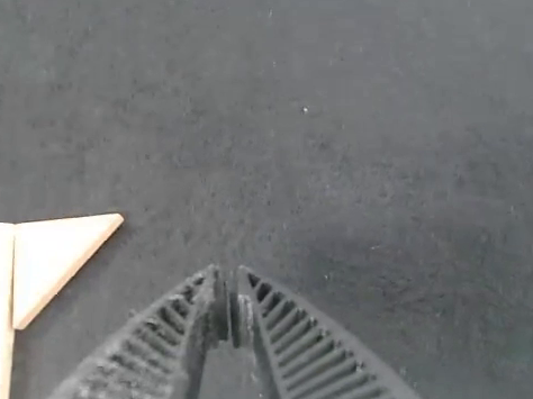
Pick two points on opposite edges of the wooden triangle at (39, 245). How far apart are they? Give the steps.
Real span ≈ 2.6 cm
Opposite edges: (16, 224), (72, 276)
Span in pixels = √((72 − 16)² + (276 − 224)²) = 76 px
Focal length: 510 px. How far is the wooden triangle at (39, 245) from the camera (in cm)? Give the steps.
Depth = focal length × real span / span in pixels = 510 × 2.6 / 76 = 17.4 cm
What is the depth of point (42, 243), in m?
0.172
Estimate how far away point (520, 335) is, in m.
0.182
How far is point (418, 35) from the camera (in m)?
0.216
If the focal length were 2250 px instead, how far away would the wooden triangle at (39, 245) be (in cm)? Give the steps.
Depth = focal length × real span / span in pixels = 2250 × 2.6 / 76 = 77.0 cm
